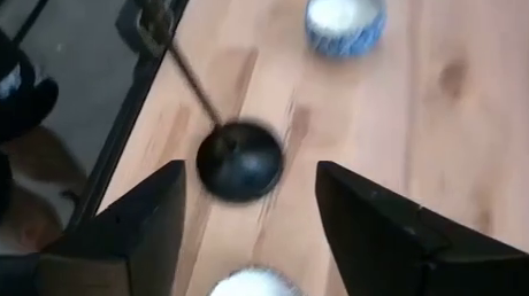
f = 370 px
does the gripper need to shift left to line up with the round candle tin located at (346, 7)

no

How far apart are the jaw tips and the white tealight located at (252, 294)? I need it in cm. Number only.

13.4

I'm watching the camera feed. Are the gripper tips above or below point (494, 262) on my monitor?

above

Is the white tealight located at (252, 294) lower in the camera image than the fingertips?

yes

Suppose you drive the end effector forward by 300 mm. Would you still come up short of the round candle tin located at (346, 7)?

no

